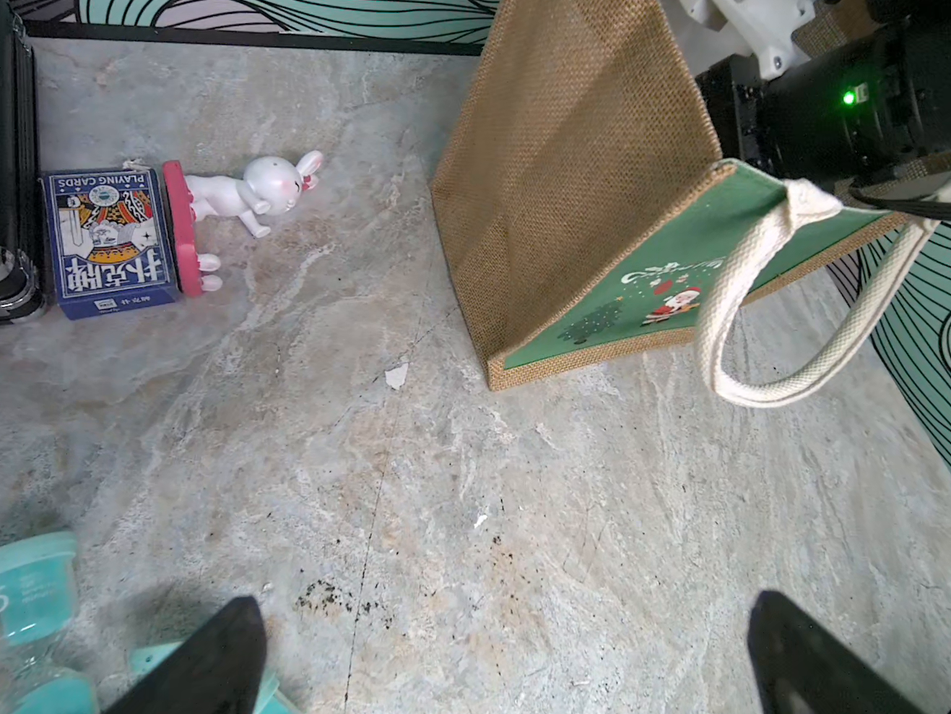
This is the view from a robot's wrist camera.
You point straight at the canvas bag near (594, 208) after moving 47 mm to the right and 29 mm up.
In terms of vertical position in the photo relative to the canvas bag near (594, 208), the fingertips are further down.
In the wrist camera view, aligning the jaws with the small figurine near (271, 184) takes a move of 162 mm to the left and 22 mm up.
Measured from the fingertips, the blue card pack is 349 mm away.
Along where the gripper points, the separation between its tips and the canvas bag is 189 mm.
